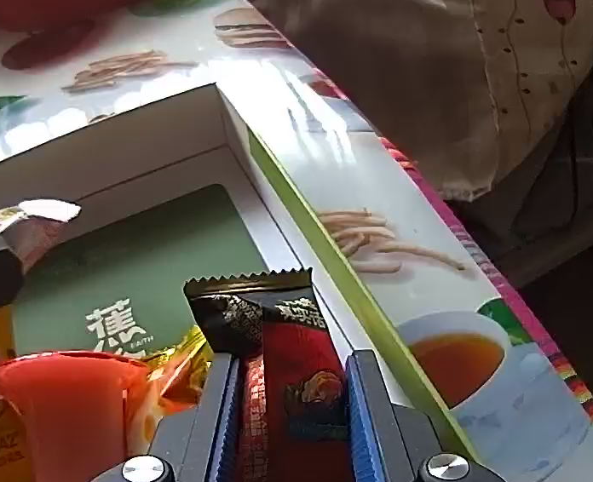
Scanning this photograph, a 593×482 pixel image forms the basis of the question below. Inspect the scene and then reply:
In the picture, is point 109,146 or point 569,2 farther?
point 569,2

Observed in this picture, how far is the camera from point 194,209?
213 mm

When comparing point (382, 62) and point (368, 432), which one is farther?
point (382, 62)

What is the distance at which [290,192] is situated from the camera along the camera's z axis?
0.17 m

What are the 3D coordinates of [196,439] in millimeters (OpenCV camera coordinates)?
(-17, 35, 86)

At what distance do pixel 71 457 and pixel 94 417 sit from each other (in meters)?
0.01

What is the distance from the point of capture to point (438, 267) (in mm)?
186

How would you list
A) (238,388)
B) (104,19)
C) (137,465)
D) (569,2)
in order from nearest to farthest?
(137,465), (238,388), (104,19), (569,2)

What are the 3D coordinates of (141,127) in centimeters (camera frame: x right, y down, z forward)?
(-6.6, -4.9, 21.4)

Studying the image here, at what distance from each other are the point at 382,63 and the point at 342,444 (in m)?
0.52

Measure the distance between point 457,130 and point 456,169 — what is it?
0.136ft

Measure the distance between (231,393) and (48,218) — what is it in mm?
98

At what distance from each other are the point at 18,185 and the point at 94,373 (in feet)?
0.38

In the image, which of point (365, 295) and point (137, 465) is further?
point (365, 295)

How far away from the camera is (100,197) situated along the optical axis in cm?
22.1

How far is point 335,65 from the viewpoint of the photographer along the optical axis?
584 millimetres

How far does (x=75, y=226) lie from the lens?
212 millimetres

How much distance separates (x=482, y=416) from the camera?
0.15 m

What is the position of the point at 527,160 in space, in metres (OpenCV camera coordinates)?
(0.264, -0.091, 0.551)

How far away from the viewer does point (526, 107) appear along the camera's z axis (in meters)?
0.49

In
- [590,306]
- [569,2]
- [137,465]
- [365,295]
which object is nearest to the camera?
[137,465]

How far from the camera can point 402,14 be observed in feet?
1.72
